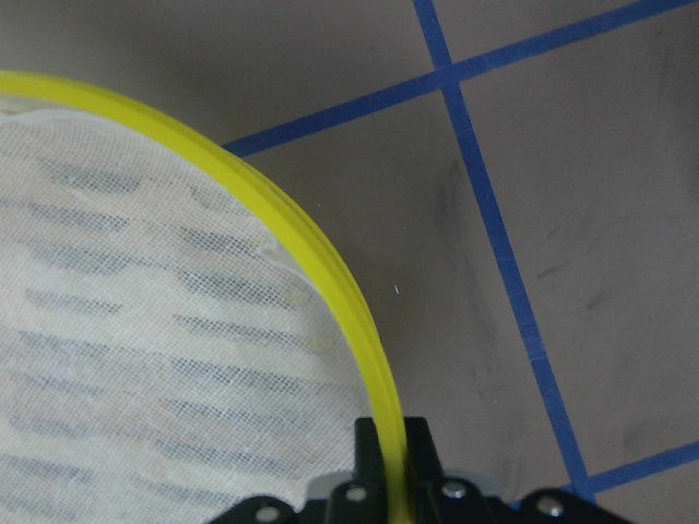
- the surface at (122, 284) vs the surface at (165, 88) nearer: The surface at (122, 284).
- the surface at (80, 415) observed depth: 172mm.
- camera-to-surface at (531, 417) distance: 276mm.
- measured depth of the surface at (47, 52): 277mm.
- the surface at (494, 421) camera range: 277mm.
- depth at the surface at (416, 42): 273mm.
